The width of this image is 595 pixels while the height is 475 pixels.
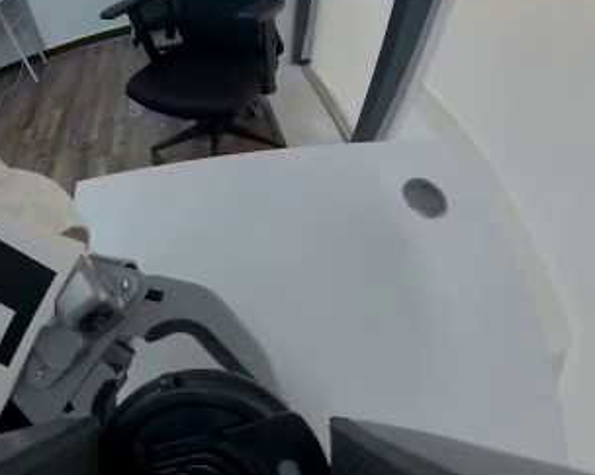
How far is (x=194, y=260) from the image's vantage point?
327 mm

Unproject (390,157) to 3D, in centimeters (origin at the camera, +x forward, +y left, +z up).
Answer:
(46.3, -14.3, 12.2)

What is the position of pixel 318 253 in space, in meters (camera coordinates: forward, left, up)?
(0.359, -0.025, -0.018)

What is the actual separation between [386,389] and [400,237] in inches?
7.36

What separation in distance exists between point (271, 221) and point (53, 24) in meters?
3.260

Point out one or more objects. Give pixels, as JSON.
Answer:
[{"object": "black office chair", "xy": [220, 2]}, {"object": "round lid", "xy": [212, 474]}]

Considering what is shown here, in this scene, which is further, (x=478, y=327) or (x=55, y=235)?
(x=478, y=327)

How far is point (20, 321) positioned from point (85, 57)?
3084mm

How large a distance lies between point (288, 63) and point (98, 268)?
6.933 feet

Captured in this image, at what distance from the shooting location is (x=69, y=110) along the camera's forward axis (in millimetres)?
1631

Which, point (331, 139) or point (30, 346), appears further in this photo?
point (331, 139)

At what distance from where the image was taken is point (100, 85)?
5.916 ft

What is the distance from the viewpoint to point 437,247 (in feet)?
1.290

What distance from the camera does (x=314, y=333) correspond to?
311 millimetres

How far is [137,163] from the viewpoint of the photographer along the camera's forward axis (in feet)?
4.672

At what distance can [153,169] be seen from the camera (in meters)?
0.386

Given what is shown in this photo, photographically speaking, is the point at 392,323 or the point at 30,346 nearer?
the point at 30,346

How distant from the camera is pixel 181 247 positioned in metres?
0.333
